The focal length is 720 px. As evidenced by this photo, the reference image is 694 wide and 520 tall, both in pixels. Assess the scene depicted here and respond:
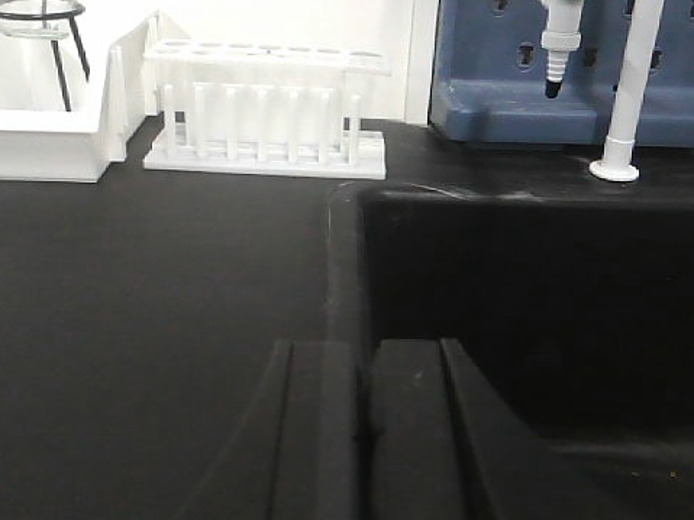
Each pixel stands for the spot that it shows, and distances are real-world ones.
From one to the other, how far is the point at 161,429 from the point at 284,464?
292 mm

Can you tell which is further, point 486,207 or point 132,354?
point 486,207

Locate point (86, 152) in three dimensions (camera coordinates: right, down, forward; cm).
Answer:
(-21.9, -9.1, 60.8)

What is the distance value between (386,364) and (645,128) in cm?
68.0

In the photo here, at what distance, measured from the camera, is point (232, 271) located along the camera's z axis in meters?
0.503

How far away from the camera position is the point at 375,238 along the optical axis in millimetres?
642

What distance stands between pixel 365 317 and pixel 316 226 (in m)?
0.124

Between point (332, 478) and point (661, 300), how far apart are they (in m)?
0.667

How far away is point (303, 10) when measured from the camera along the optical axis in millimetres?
760

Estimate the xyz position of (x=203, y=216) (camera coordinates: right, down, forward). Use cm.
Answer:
(-11.4, -3.5, 57.6)

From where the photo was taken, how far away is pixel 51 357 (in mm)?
411

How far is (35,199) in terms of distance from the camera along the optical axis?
1.942ft

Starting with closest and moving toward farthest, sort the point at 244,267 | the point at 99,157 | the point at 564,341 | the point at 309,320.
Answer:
the point at 309,320, the point at 244,267, the point at 99,157, the point at 564,341

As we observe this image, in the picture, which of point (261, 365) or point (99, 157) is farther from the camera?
point (99, 157)

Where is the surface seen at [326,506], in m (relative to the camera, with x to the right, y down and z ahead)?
(-0.002, 0.027, 0.082)

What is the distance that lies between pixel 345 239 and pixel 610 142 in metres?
0.289

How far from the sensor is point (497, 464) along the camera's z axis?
0.087m

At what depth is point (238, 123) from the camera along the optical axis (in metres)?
0.674

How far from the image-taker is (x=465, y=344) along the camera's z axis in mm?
707

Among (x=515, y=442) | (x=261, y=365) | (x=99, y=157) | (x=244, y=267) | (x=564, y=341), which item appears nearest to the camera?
(x=515, y=442)

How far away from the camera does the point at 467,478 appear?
0.295ft

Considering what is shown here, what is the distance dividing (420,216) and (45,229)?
0.305 metres

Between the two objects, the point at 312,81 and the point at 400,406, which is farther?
the point at 312,81
